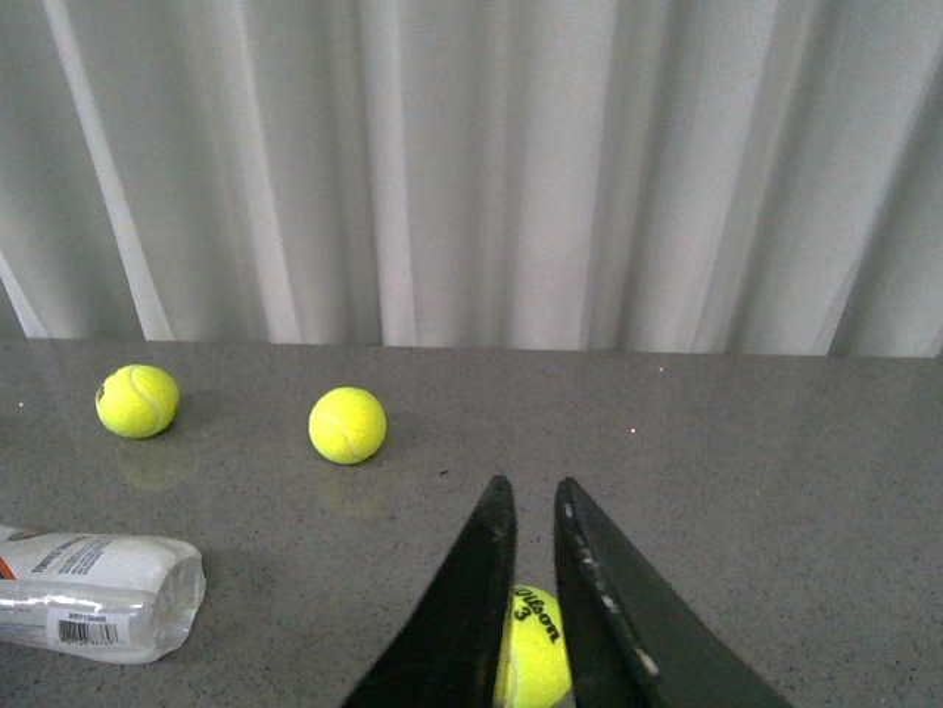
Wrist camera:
Query: How deep is the ball at (x=348, y=419) relative to the fingertips, in the gripper's pointing direction in cm?
Result: 32.9 centimetres
Query: Where is the ball at (x=348, y=419) left-right relative to the gripper fingers, and how far in cm?
Result: 11.4 centimetres to the left
